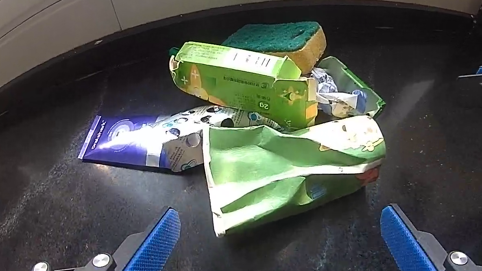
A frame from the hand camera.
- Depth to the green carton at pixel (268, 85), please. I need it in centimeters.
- Close to 17.5 cm.
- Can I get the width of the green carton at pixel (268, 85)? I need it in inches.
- That'd be about 1.8 in.
